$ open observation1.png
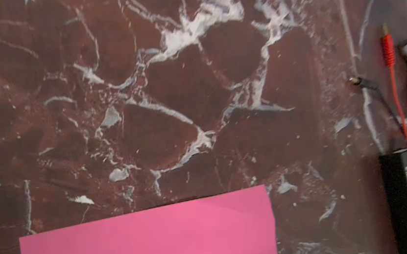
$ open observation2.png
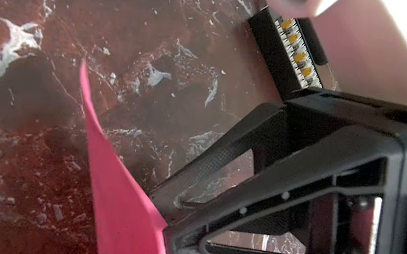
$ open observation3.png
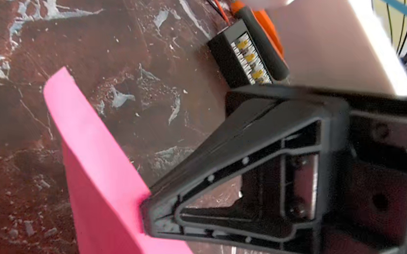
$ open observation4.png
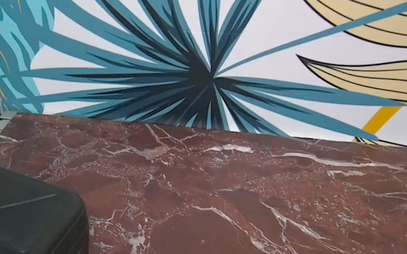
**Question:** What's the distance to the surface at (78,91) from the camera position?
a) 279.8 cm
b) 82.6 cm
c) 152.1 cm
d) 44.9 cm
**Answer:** d

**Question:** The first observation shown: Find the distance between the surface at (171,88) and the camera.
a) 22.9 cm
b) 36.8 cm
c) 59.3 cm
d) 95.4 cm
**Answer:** a

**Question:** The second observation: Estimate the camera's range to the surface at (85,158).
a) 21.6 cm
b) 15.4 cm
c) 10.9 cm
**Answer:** b

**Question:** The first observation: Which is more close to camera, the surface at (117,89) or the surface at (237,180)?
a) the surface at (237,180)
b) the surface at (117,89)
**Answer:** b

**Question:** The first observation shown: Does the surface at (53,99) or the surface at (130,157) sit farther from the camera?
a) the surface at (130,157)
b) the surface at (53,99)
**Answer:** a

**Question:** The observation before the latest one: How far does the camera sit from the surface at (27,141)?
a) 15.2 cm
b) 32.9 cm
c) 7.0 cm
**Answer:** a

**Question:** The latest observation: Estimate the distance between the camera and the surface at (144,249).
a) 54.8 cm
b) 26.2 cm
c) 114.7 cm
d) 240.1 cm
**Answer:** b

